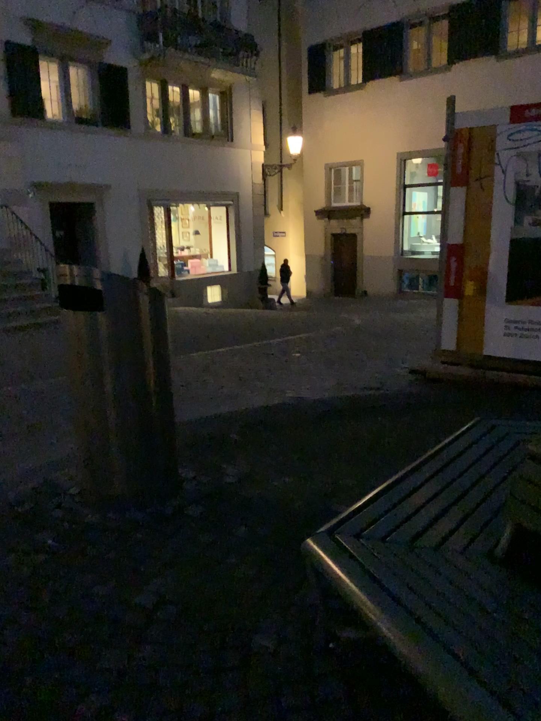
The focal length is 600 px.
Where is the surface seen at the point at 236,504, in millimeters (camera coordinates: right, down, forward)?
(-163, 756, 2986)

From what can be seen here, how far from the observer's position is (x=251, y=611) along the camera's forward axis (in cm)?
209

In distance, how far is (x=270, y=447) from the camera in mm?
3803

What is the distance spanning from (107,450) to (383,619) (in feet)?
5.89

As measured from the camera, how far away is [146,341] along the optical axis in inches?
108

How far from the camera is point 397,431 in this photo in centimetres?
402

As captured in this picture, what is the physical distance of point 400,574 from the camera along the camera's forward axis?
5.30ft

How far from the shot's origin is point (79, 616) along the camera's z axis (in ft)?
6.91

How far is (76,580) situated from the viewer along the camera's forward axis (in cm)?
232

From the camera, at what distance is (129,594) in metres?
2.23

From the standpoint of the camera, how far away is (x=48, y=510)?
9.34 feet

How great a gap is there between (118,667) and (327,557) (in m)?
0.77

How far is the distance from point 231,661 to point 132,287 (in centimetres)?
158

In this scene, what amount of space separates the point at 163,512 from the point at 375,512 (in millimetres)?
1259

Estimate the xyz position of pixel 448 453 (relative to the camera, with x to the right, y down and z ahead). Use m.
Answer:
(0.74, 0.42, 2.49)

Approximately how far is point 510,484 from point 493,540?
1.42 ft

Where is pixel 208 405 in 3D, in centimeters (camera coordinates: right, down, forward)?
(-48, 42, 469)

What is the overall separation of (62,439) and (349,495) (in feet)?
6.82
